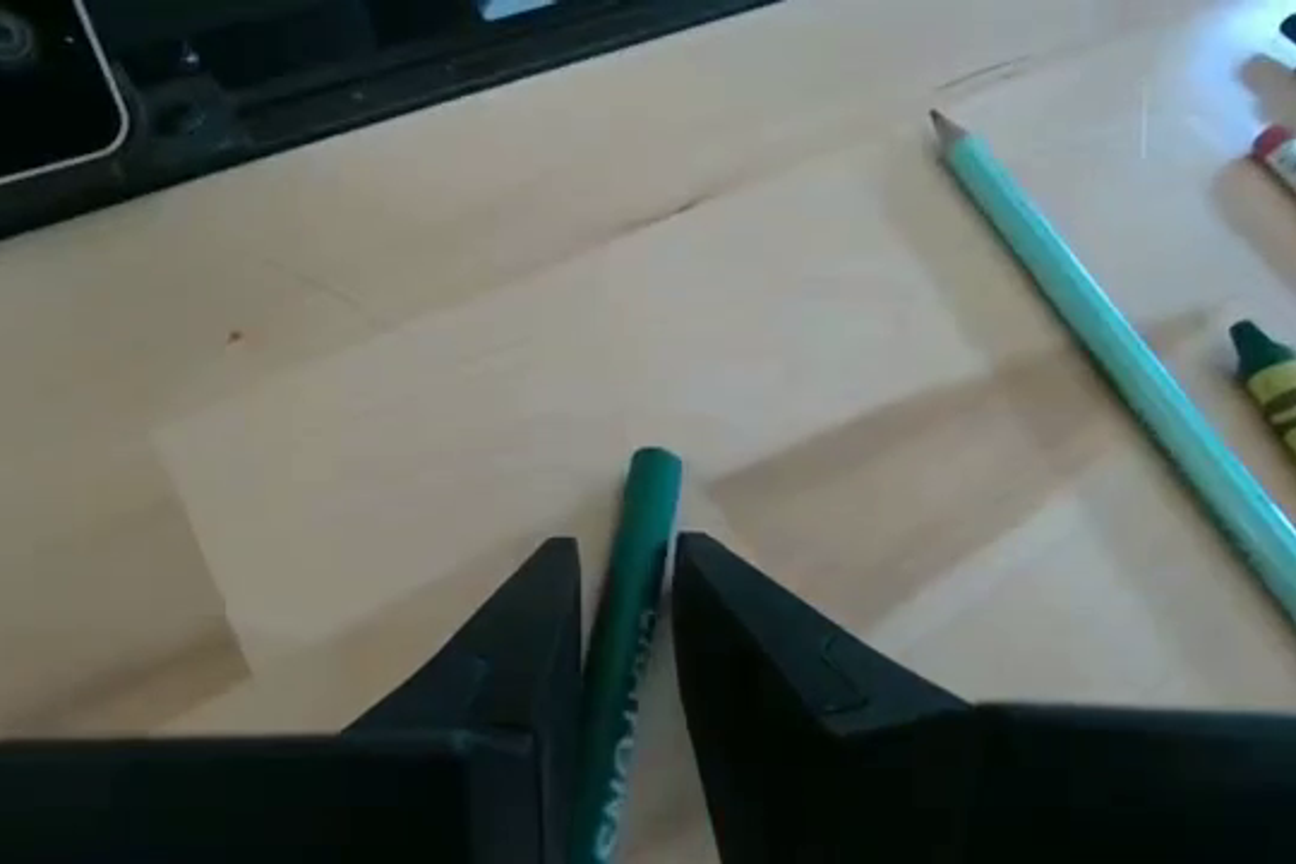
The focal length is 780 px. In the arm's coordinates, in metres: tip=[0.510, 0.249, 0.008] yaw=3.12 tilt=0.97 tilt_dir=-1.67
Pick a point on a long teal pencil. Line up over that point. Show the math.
Long teal pencil: at (1107, 337)
Going straight down, the gripper lands at: (616, 568)
Error right in the picture ≈ 0.092 m
Error up in the picture ≈ 0.048 m
Picture right, in the arm's axes = (cos(yaw), sin(yaw)) = (cos(3.12), sin(3.12)) = (-1.000, 0.022)
Picture up, in the arm's axes = (-sin(yaw), cos(yaw)) = (-0.022, -1.000)
Move = error right · picture right + error up · picture up = 0.092 · (-1.000, 0.022) + 0.048 · (-0.022, -1.000) = (-0.093, -0.046) m
New position = tip + move = (0.510, 0.249) + (-0.093, -0.046) = (0.417, 0.203) m
Distance to move = √((-0.093)² + (-0.046)²) = 0.104 m
Lined up to begin with (within 0.02 m)? 0.104 ≥ 0.02, so no
